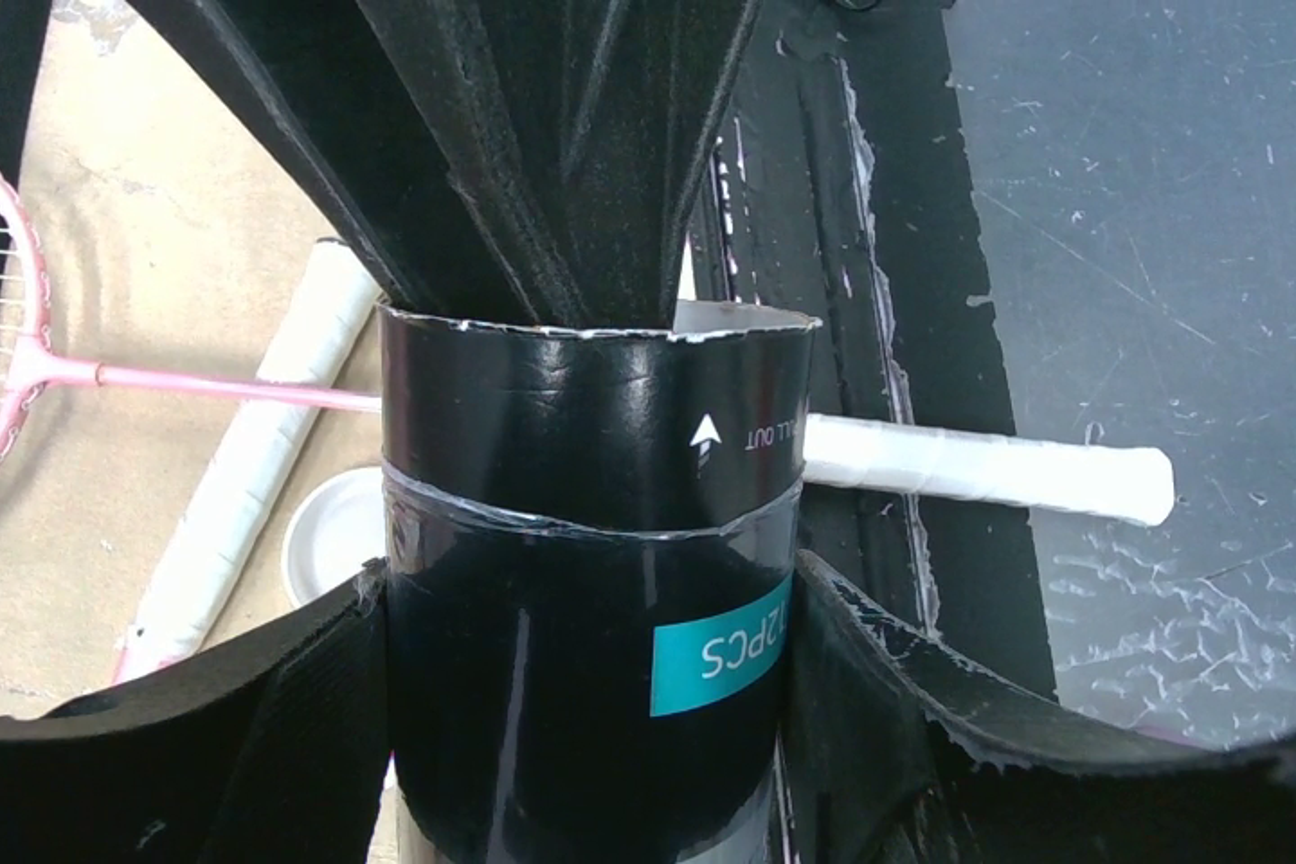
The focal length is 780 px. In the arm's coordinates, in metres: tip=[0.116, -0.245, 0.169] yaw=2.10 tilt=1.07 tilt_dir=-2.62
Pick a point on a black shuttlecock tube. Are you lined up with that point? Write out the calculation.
Black shuttlecock tube: pixel (594, 463)
Spot straight below the gripper: (611, 570)
Offset right in the picture ~ 0.000 m
Offset up in the picture ~ 0.007 m
Picture right, in the arm's axes = (cos(yaw), sin(yaw)) = (cos(2.10), sin(2.10)) = (-0.505, 0.863)
Picture up, in the arm's axes = (-sin(yaw), cos(yaw)) = (-0.863, -0.505)
Move = offset right * picture right + offset up * picture up = 0.000 * (-0.505, 0.863) + 0.007 * (-0.863, -0.505) = (-0.006, -0.004) m
Target = tip + move = (0.116, -0.245) + (-0.006, -0.004) = (0.110, -0.249) m
Length of the move = sqrt((-0.006)**2 + (-0.004)**2) = 0.007 m
Lined up (within 0.02 m)? 0.007 < 0.02, so yes
